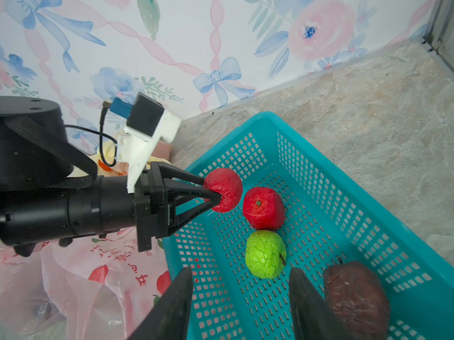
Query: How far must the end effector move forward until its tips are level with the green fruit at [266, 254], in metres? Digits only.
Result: 0.135
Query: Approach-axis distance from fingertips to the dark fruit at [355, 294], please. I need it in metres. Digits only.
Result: 0.075
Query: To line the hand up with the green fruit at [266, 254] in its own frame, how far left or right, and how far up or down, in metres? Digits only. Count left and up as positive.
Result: [-0.027, -0.140]
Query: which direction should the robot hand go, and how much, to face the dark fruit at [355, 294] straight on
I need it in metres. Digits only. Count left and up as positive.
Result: [-0.125, -0.129]
